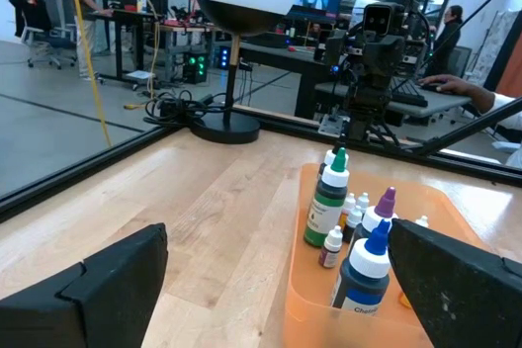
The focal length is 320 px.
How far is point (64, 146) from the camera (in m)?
2.384
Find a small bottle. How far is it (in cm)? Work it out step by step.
Location: (329, 252)
Endpoints: (326, 267), (337, 225)
Apparent span = √((337 − 326)² + (267 − 225)²) = 43 px
Physical span ≈ 4.9 cm
Depth = focal length × physical span ÷ apparent span = 320 × 4.9 ÷ 43 = 36.5 cm
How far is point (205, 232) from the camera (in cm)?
38.1
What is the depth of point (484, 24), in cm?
453.7
